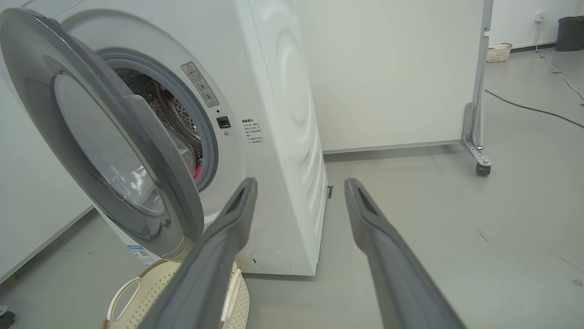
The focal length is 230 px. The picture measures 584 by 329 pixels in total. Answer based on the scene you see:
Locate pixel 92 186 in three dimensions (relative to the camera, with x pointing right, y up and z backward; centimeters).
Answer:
(-47.3, -1.1, -52.2)

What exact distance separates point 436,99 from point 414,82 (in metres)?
0.110

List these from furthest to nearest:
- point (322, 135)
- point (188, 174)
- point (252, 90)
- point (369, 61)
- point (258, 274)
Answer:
point (322, 135) > point (369, 61) > point (258, 274) > point (252, 90) > point (188, 174)

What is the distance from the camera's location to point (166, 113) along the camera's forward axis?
1.614 ft

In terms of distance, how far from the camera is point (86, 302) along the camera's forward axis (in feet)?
2.330

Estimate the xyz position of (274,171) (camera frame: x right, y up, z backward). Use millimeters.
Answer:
(-32, 20, -425)

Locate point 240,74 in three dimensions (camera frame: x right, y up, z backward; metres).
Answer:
(-0.079, 0.162, -0.342)

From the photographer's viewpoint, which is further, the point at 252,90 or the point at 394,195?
the point at 394,195

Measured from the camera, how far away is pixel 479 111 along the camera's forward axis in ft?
2.769

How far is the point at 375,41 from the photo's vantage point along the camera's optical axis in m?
0.768

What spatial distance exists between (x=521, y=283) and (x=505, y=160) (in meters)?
0.581

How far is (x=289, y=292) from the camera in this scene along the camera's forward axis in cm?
59.7

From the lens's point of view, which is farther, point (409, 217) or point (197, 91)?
point (409, 217)

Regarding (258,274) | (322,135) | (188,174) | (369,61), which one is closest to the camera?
(188,174)

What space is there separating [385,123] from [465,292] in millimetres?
648

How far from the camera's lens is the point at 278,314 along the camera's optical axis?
550 millimetres

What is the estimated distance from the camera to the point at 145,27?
0.339 meters

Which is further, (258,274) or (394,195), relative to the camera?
(394,195)

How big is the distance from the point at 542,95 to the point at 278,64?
67.99 inches

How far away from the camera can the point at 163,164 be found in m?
0.261

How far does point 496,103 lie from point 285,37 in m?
1.504

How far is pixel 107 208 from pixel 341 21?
0.890 m

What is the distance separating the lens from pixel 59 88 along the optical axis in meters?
0.430
